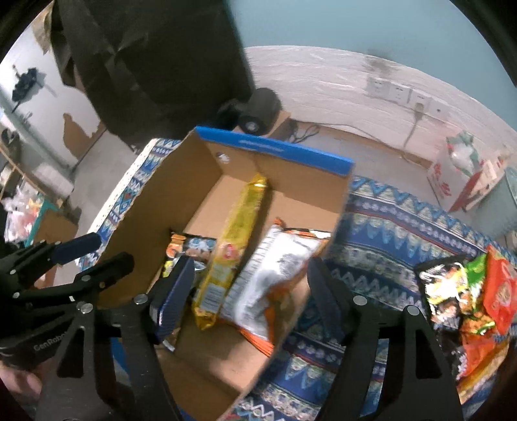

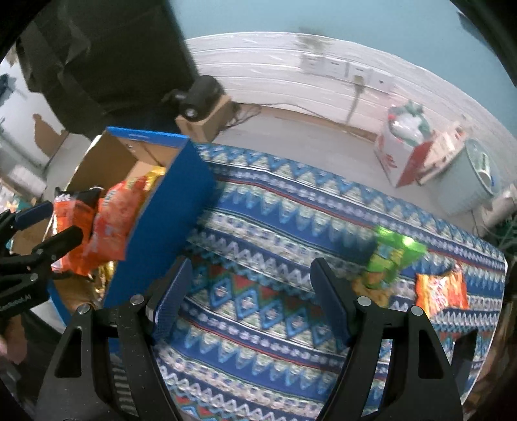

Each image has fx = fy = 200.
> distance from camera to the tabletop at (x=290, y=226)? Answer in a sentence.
Relative to the camera, the tabletop at (x=290, y=226) sits at a depth of 26.1cm.
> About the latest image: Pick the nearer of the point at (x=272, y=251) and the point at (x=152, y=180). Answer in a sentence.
Of the two, the point at (x=272, y=251) and the point at (x=152, y=180), the one nearest the camera is the point at (x=272, y=251).
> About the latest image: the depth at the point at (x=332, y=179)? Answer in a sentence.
Measured from the camera, the point at (x=332, y=179) is 26.2cm away.
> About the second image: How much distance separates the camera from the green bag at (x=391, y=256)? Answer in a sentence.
The camera sees the green bag at (x=391, y=256) at a depth of 18.1cm.
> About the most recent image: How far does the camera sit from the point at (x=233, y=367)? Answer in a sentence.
The camera is separated from the point at (x=233, y=367) by 19.7cm.
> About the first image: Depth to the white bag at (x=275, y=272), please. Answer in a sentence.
The depth of the white bag at (x=275, y=272) is 20.3cm.
